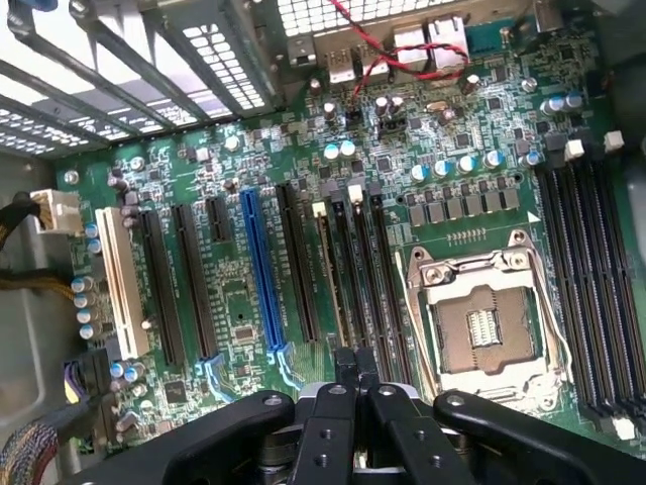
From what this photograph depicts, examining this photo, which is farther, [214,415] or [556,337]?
[556,337]

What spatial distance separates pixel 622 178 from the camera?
0.216 metres

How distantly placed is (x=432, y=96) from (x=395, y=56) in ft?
0.114

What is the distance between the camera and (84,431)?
181 millimetres

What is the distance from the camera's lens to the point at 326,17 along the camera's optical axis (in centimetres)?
18.0

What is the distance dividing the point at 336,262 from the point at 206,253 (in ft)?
0.249

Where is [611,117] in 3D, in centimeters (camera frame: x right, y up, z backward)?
(15.9, 7.1, -21.6)

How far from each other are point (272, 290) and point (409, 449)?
149 millimetres

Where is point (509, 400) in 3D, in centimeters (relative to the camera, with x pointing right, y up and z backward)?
(10.3, -8.5, -21.8)

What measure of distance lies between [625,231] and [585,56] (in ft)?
0.326

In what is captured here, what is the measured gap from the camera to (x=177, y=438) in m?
0.085

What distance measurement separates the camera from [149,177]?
233 millimetres

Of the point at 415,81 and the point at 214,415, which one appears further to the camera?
the point at 415,81

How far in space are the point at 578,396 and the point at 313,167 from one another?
19.4cm

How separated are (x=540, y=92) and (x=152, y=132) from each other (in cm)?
22.0

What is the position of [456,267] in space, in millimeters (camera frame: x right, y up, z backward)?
(74, -11, -218)

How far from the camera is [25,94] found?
0.518 ft

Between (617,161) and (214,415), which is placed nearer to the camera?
(214,415)

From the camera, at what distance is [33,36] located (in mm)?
127

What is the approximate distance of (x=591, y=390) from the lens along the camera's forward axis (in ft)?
0.706

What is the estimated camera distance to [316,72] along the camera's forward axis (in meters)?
0.221
